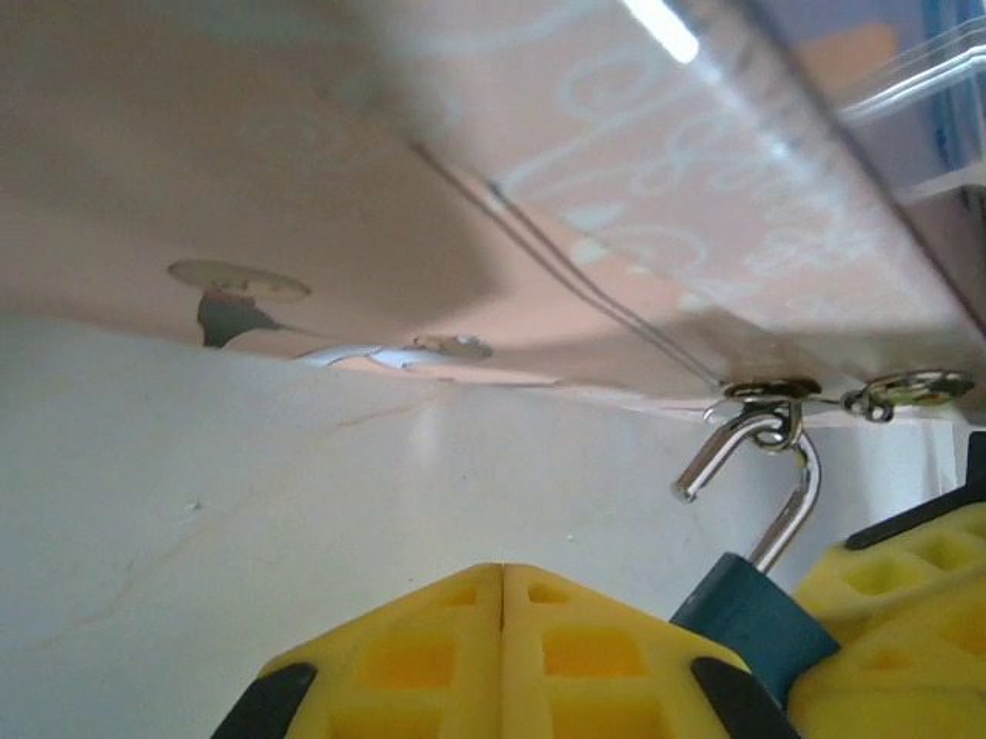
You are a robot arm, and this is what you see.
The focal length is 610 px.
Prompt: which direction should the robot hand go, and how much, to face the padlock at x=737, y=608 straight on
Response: Right 3.5 cm; down 0.0 cm.

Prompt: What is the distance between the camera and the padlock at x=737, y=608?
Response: 9.1 cm.

